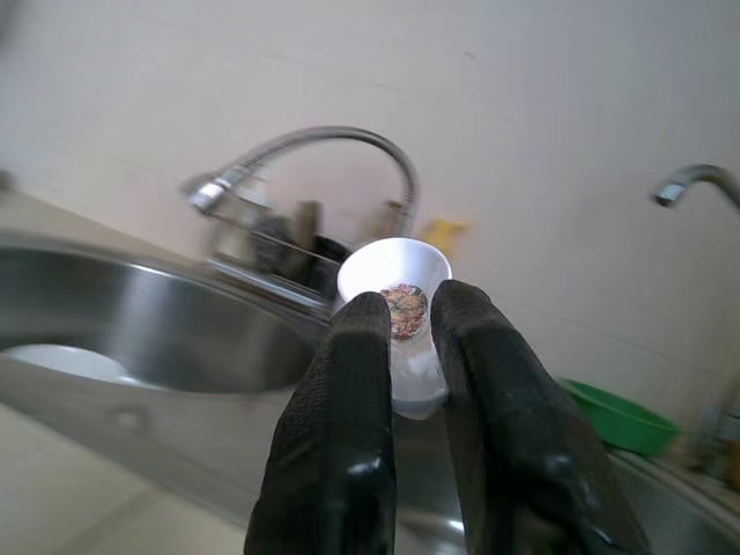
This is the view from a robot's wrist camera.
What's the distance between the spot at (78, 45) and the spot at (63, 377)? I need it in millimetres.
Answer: about 835 mm
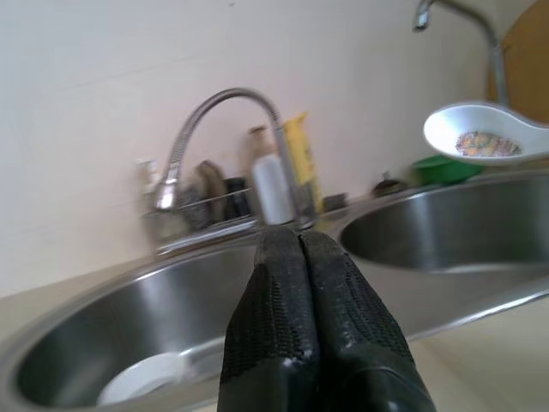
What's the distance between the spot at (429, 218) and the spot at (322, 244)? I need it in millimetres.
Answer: about 601 mm
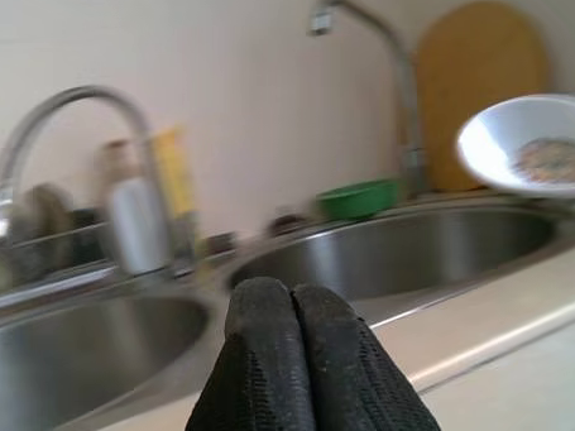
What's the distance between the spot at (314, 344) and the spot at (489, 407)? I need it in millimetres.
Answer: about 239 mm
